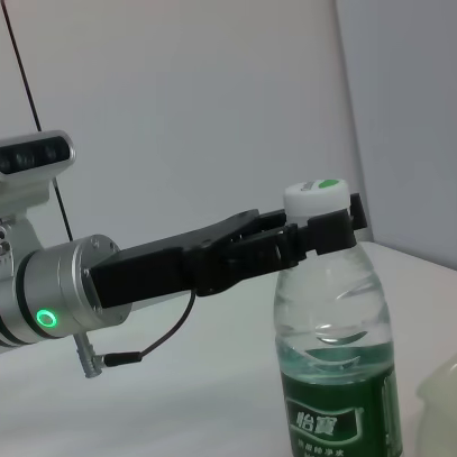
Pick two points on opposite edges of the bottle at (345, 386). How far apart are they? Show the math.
Actual span: about 5.9 cm
Opposite edges: (285, 394), (394, 380)
Span in pixels = sqrt((394 - 285)^2 + (394 - 380)^2) = 110 px
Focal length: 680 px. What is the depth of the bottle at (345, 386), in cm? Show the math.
Depth = focal length * actual span / span in pixels = 680 * 5.9 / 110 = 36.5 cm
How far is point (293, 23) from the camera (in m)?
0.77
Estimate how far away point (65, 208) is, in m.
0.77
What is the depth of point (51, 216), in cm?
77.1
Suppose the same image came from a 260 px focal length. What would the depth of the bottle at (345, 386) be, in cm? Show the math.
Depth = focal length * actual span / span in pixels = 260 * 5.9 / 110 = 13.9 cm
